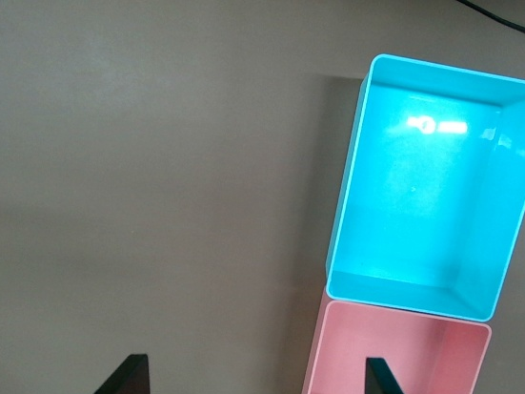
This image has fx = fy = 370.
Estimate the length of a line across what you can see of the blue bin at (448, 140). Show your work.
True size ≈ 32.2 cm
Edge pixels: (416, 310), (464, 70)
Size in pixels = √((464 - 416)² + (310 - 70)²) = 245 px
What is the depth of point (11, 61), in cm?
53.9
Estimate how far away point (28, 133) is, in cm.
56.0
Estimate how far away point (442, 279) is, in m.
0.611
